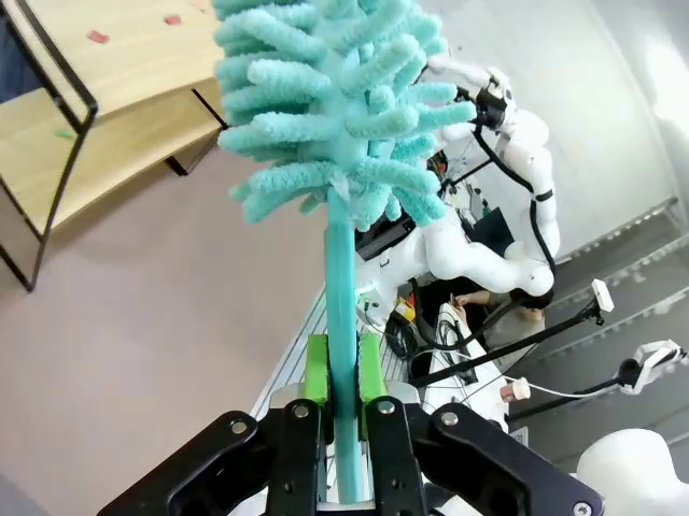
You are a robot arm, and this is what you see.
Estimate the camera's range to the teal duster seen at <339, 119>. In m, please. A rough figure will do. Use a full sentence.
The z-distance from the camera to the teal duster seen at <339, 119> is 0.11 m.
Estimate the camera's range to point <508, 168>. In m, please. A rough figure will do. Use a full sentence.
The z-distance from the camera to point <508, 168> is 0.94 m.
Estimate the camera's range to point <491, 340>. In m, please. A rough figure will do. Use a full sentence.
The z-distance from the camera to point <491, 340> is 2.26 m.
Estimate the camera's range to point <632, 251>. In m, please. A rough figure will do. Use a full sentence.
The z-distance from the camera to point <632, 251> is 3.19 m.
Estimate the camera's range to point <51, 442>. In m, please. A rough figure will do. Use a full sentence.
The z-distance from the camera to point <51, 442> is 0.36 m.
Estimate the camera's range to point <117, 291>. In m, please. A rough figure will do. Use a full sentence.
The z-distance from the camera to point <117, 291> is 0.54 m.
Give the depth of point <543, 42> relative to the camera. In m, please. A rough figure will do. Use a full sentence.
Along the camera's viewing axis, point <543, 42> is 2.77 m out.
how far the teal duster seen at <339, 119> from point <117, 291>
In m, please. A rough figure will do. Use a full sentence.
The real-world distance between the teal duster seen at <339, 119> and point <117, 291> is approximately 0.56 m.
